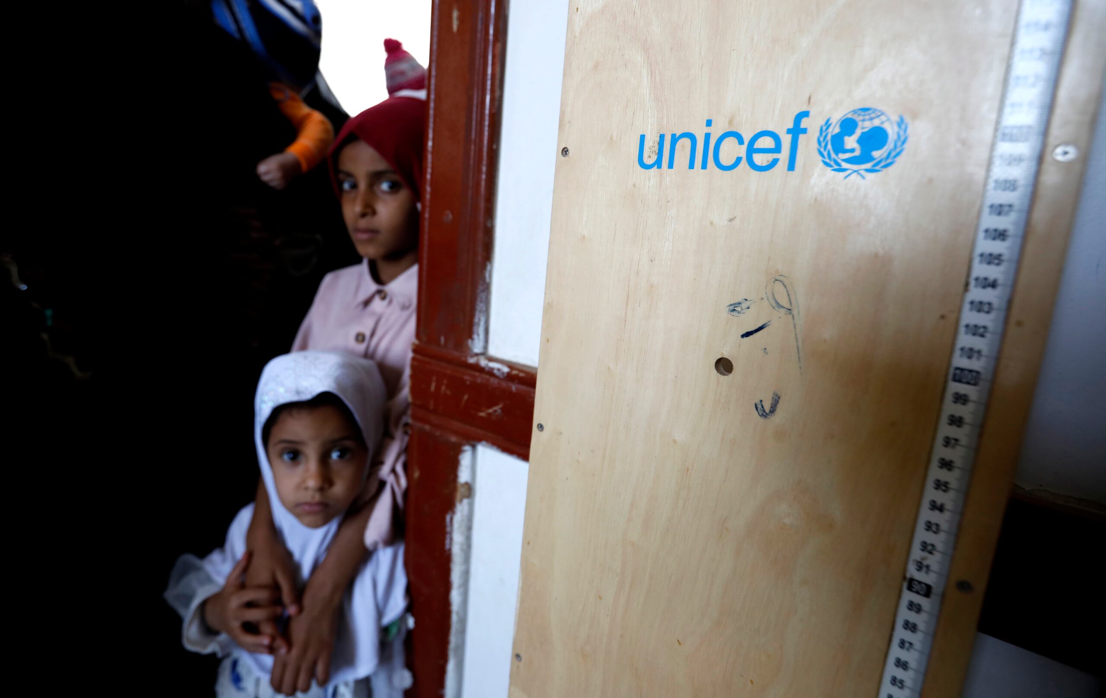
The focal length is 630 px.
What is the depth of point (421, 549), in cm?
86.2
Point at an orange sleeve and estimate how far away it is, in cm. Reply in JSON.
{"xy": [304, 126], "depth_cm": 107.3}
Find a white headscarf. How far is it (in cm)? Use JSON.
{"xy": [314, 542], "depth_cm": 91.6}
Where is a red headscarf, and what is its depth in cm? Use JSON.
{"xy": [388, 138], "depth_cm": 92.5}
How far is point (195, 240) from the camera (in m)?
1.015
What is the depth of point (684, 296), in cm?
52.1
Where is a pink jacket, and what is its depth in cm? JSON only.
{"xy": [387, 346], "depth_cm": 98.3}
